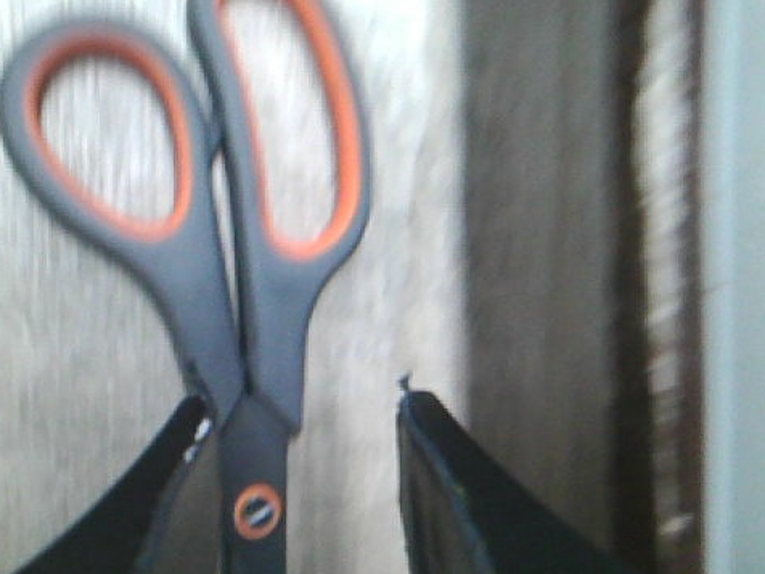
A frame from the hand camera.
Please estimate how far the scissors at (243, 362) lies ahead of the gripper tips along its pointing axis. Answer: about 0.059 m
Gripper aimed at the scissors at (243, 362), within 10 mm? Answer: no
